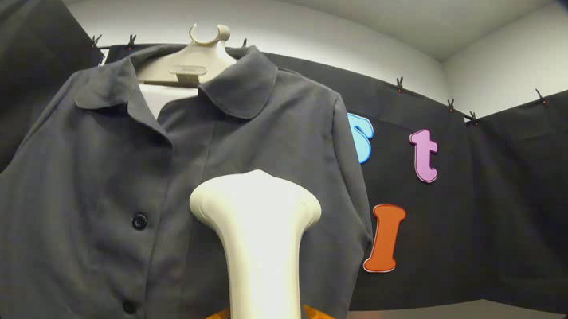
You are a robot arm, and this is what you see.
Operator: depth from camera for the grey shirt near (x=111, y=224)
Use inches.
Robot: About 8.2 in.
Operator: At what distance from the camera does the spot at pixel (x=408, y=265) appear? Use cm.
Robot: About 94.0 cm.
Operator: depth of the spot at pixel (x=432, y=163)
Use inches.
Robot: Its depth is about 43.6 in.
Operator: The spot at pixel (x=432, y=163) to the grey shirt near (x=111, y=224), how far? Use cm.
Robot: Approximately 125.7 cm.
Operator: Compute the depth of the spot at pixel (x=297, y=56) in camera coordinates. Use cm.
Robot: 184.3 cm or so.
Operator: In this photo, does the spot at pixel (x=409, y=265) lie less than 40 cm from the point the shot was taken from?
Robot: No.
